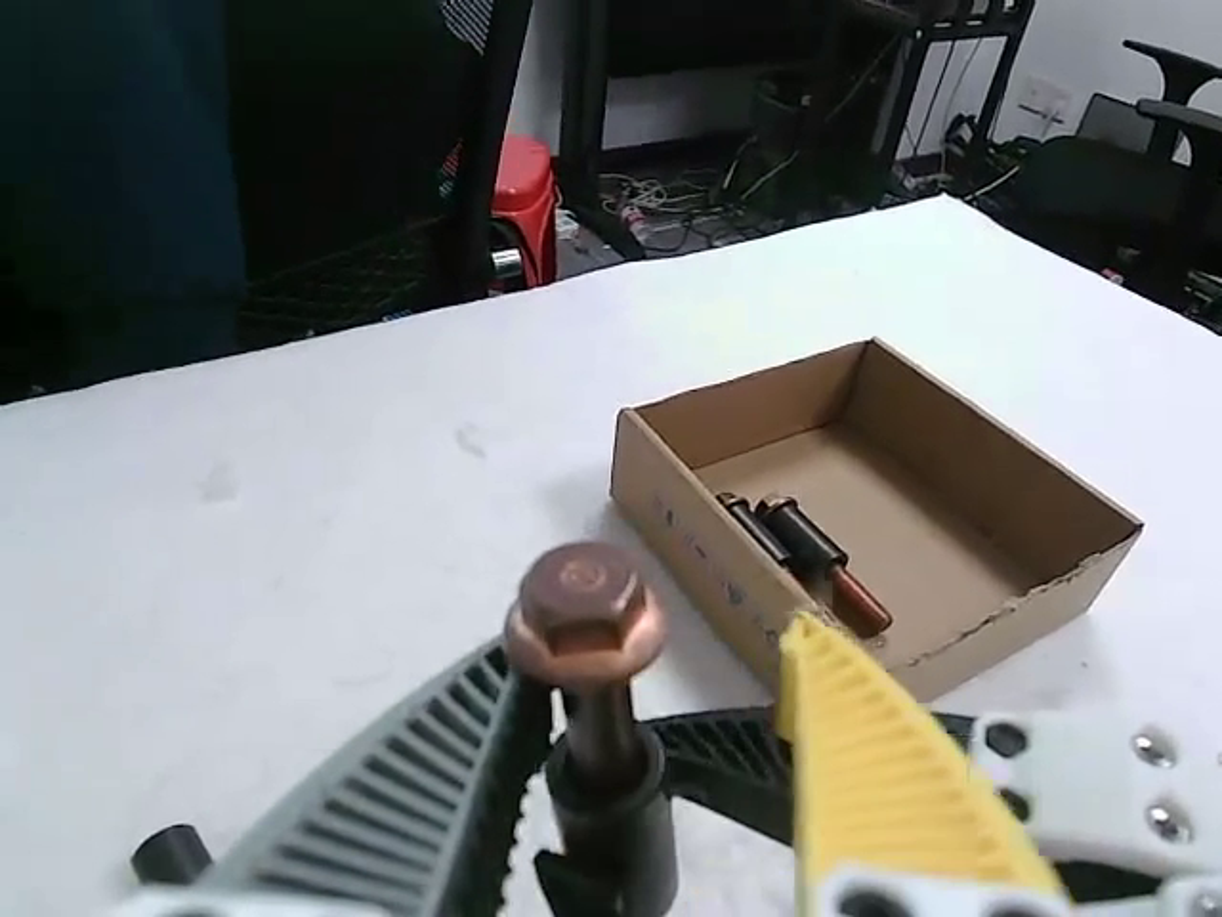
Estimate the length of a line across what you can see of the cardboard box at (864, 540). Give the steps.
Actual span ≈ 17.2 cm
Endpoints: (664, 400), (1019, 648)
Apparent span = √((1019 - 664)² + (648 - 400)²) = 433 px
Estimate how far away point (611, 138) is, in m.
2.669
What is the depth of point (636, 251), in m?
2.361
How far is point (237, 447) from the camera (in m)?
0.411
